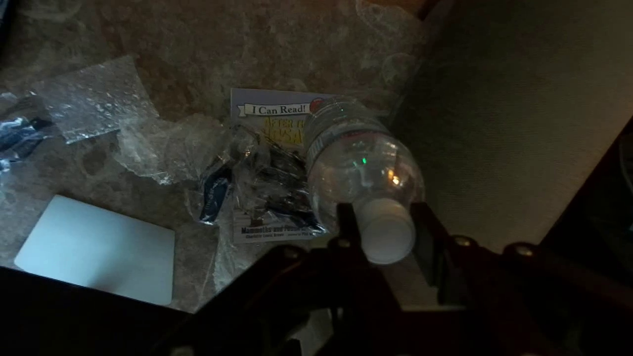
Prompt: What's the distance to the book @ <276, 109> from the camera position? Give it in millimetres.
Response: 502

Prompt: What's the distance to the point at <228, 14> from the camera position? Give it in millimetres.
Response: 457

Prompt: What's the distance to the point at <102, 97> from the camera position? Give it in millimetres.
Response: 466

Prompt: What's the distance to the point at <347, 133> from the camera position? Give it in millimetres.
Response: 205

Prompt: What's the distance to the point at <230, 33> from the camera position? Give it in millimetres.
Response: 465

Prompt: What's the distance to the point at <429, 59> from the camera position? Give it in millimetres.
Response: 474

